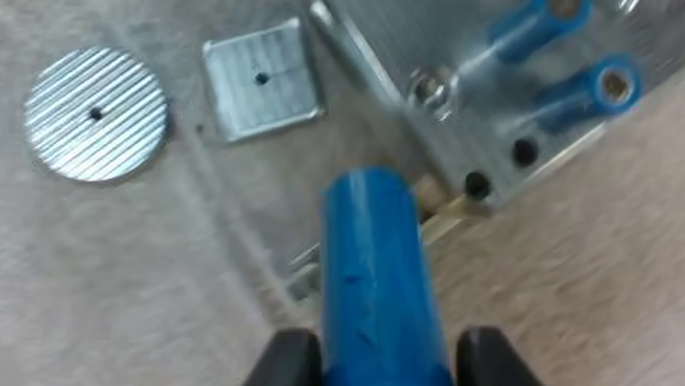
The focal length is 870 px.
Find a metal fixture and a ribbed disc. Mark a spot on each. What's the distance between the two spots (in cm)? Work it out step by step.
Metal fixture: at (262, 75), depth ≈ 33.9 cm
Ribbed disc: at (95, 113), depth ≈ 32.6 cm
Difference in the image plane ≈ 6.3 cm
Depth difference = 33.9 - 32.6 = 1.3 cm
Total distance = √(difference in the image plane² + depth difference²) = √(6.3² + 1.3²) = 6.4 cm
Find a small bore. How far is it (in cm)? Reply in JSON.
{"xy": [524, 149], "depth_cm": 32.3}
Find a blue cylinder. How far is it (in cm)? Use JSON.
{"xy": [559, 7], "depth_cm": 28.2}
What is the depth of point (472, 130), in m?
0.320
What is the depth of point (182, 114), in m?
0.359
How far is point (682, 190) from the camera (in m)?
0.396
